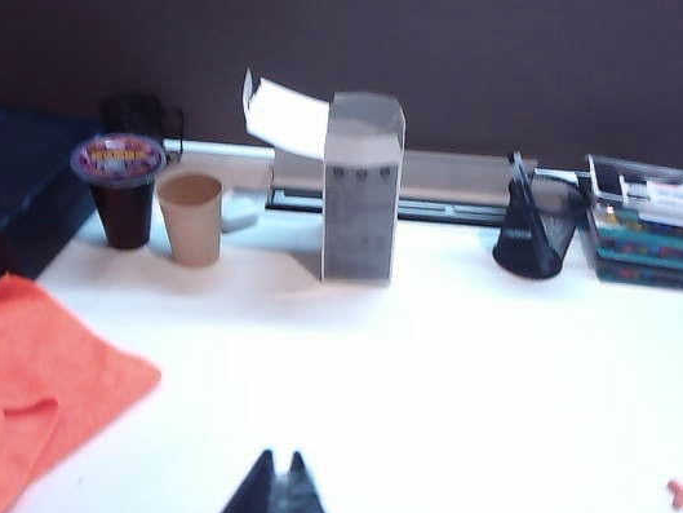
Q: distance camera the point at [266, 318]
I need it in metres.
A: about 0.621 metres
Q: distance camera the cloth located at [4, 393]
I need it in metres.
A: about 0.517 metres
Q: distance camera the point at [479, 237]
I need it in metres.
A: about 0.762 metres
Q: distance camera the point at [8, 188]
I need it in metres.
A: about 0.628 metres
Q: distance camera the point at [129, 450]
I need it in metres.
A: about 0.491 metres
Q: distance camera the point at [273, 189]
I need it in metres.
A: about 0.822 metres
